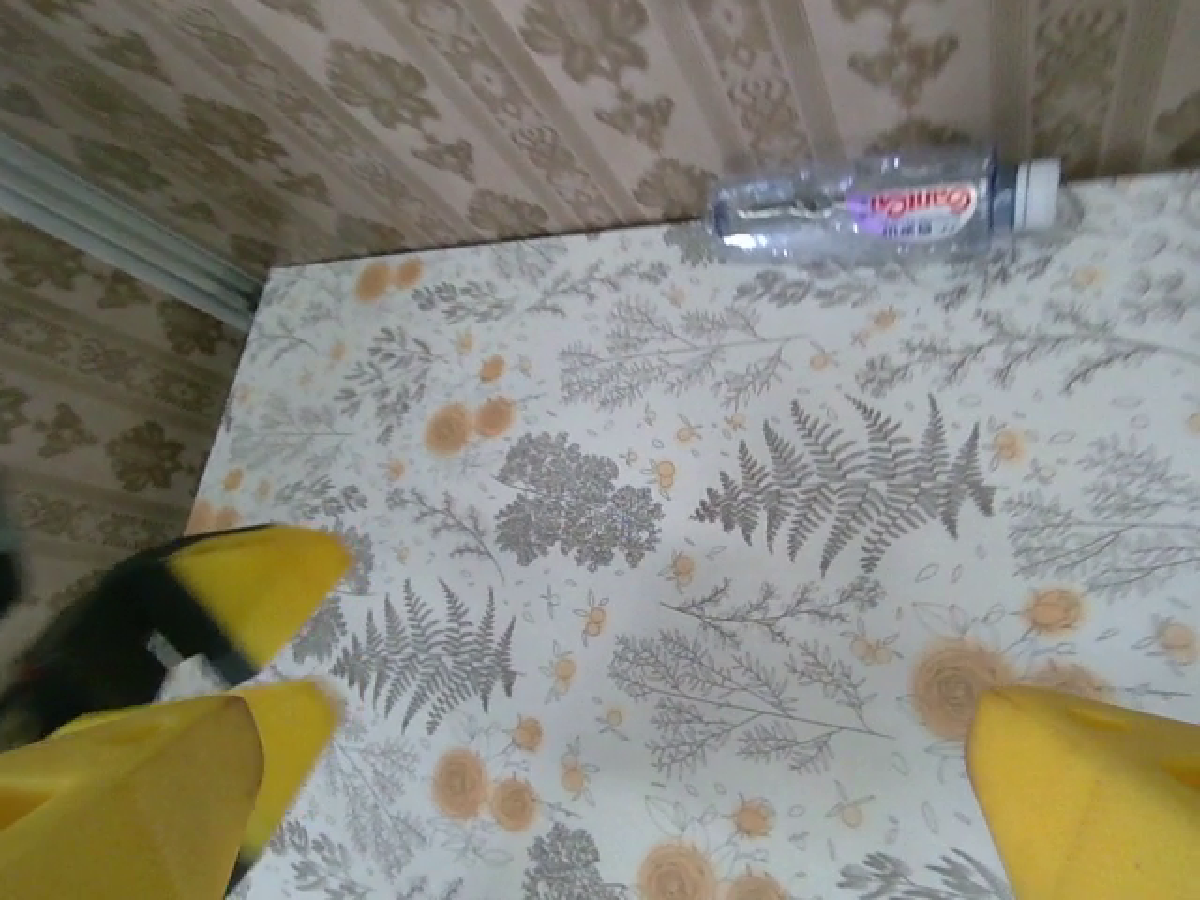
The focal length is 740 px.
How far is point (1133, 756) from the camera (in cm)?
7.0
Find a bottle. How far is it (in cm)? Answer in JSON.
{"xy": [910, 205], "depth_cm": 37.0}
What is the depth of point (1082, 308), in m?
0.365
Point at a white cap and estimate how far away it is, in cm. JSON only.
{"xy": [1035, 197], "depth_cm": 35.3}
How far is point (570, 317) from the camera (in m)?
0.516
